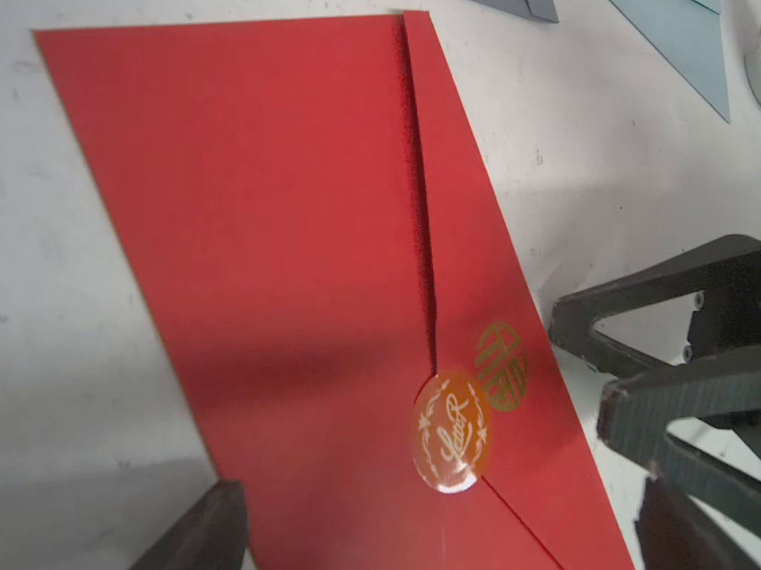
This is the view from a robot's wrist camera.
**Question:** Estimate the left/right move needed to align the gripper with the round orange seal near [451, 405].
**Answer:** Right by 0.9 cm

**Question:** How far forward must the end effector still travel before its fingertips draw level with the round orange seal near [451, 405]?
**Answer:** 4.2 cm

